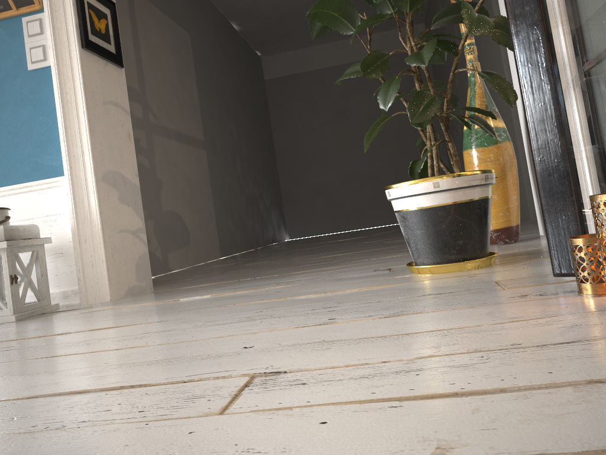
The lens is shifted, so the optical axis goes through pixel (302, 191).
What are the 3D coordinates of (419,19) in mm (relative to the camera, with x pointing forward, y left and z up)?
(7893, -1753, 2596)

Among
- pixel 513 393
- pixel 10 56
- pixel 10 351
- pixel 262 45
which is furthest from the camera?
pixel 262 45

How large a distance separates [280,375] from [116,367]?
0.37m

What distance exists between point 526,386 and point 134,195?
7.95 feet

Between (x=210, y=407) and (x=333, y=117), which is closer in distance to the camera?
(x=210, y=407)

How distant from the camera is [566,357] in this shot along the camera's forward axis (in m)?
0.65

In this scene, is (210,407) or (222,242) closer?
(210,407)

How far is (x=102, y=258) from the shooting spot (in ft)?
7.76

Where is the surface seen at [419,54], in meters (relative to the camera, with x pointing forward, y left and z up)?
(1.52, -0.34, 0.40)

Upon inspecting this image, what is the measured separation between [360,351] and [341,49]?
26.0 ft

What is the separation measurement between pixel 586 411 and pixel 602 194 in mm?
524

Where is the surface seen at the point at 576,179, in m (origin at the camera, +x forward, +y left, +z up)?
(1.13, -0.59, 0.03)

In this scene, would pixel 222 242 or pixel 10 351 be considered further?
pixel 222 242

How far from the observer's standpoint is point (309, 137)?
835 cm

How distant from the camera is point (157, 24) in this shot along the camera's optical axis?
451cm

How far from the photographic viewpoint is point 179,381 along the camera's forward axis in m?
0.81

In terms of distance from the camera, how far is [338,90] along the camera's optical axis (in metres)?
8.30

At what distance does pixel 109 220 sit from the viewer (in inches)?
96.4

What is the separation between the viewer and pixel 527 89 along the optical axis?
119 centimetres

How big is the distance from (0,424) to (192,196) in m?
3.99

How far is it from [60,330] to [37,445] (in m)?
1.10

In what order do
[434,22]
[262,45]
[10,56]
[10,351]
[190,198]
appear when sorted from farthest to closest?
[262,45], [190,198], [10,56], [434,22], [10,351]

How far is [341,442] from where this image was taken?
50 centimetres
